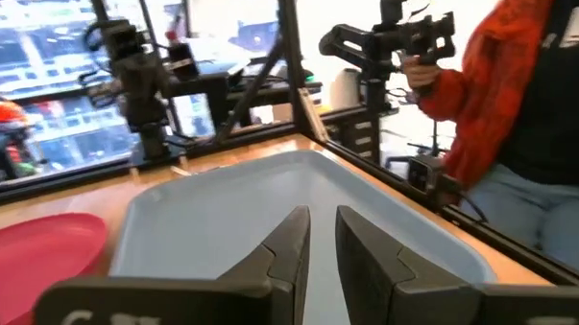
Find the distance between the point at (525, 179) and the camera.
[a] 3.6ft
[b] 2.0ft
[b]

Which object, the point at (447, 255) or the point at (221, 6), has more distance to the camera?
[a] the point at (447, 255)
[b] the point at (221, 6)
[b]

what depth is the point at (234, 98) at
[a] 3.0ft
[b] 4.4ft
[b]

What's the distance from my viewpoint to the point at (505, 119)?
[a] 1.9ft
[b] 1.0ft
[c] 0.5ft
[a]

